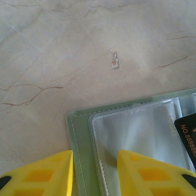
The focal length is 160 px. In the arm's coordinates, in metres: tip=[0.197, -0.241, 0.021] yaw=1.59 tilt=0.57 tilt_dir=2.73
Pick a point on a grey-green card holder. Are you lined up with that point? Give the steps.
Grey-green card holder: at (76, 135)
Where the gripper would land: (93, 156)
Gap right in the picture ≈ -0.010 m
Gap up in the picture ≈ 0.013 m
Picture right, in the arm's axes = (cos(yaw), sin(yaw)) = (cos(1.59), sin(1.59)) = (-0.019, 1.000)
Picture up, in the arm's axes = (-sin(yaw), cos(yaw)) = (-1.000, -0.019)
Move = gap right × picture right + gap up × picture up = -0.010 × (-0.019, 1.000) + 0.013 × (-1.000, -0.019) = (-0.013, -0.010) m
Goal = tip + move = (0.197, -0.241) + (-0.013, -0.010) = (0.184, -0.251) m
Distance to move = √((-0.013)² + (-0.010)²) = 0.016 m
Lined up (within 0.02 m)? 0.016 < 0.02, so yes
